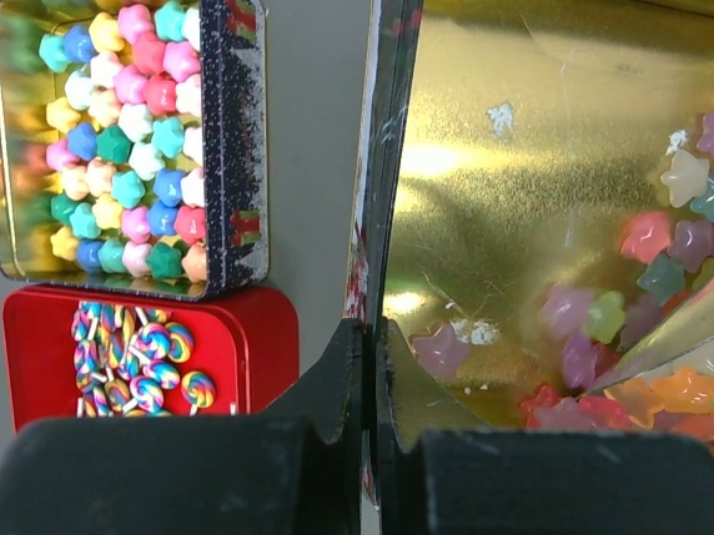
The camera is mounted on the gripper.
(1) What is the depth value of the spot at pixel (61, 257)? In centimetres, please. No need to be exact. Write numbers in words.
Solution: Thirty-five centimetres
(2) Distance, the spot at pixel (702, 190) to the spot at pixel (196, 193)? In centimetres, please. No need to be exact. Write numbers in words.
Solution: Twenty-six centimetres
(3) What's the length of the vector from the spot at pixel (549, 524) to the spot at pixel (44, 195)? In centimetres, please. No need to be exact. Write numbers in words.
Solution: Thirty-nine centimetres
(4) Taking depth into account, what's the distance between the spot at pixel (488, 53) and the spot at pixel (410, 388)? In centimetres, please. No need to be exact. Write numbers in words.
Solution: Sixteen centimetres
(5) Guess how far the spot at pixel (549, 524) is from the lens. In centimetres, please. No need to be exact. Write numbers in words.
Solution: Three centimetres
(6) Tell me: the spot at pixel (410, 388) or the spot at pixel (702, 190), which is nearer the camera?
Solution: The spot at pixel (410, 388)
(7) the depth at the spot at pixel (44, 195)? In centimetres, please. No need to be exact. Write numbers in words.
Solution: Thirty-four centimetres
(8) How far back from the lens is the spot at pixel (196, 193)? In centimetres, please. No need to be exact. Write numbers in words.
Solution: Twenty-nine centimetres
